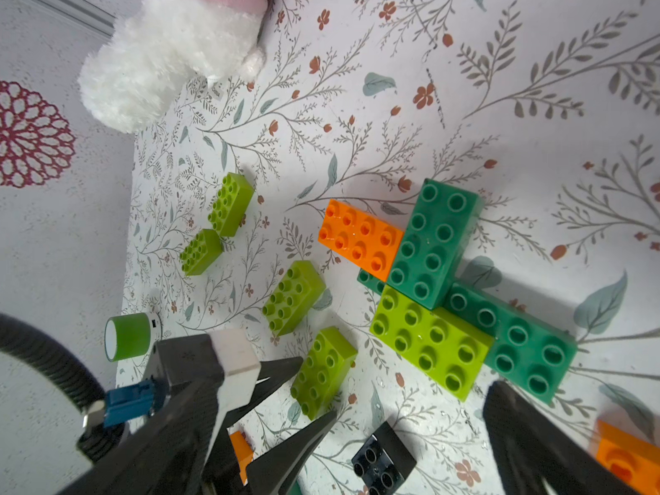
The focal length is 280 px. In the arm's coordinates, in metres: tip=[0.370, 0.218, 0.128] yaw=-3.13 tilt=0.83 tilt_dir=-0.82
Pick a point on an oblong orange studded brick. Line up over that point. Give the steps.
Oblong orange studded brick: pixel (366, 241)
Where the gripper would land: (432, 352)
Gap right in the image ≈ -0.042 m
Gap up in the image ≈ 0.059 m
Image right, in the arm's axes = (cos(yaw), sin(yaw)) = (cos(-3.13), sin(-3.13)) = (-1.000, -0.012)
Image up, in the arm's axes = (-sin(yaw), cos(yaw)) = (0.012, -1.000)
Move = gap right * image right + gap up * image up = -0.042 * (-1.000, -0.012) + 0.059 * (0.012, -1.000) = (0.043, -0.058) m
New position = tip + move = (0.370, 0.218) + (0.043, -0.058) = (0.413, 0.160) m
Length of the move = sqrt(0.043^2 + (-0.058)^2) = 0.072 m
Lined up to begin with (within 0.02 m)? 0.072 >= 0.02, so no
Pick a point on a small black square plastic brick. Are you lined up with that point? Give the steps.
Small black square plastic brick: pixel (383, 461)
Where the gripper would land: (432, 352)
Gap right in the image ≈ -0.046 m
Gap up in the image ≈ -0.078 m
Image right, in the arm's axes = (cos(yaw), sin(yaw)) = (cos(-3.13), sin(-3.13)) = (-1.000, -0.012)
Image up, in the arm's axes = (-sin(yaw), cos(yaw)) = (0.012, -1.000)
Move = gap right * image right + gap up * image up = -0.046 * (-1.000, -0.012) + (-0.078) * (0.012, -1.000) = (0.045, 0.079) m
New position = tip + move = (0.370, 0.218) + (0.045, 0.079) = (0.415, 0.297) m
Length of the move = sqrt(0.045^2 + 0.079^2) = 0.091 m
Lined up (within 0.02 m)? 0.091 >= 0.02, so no
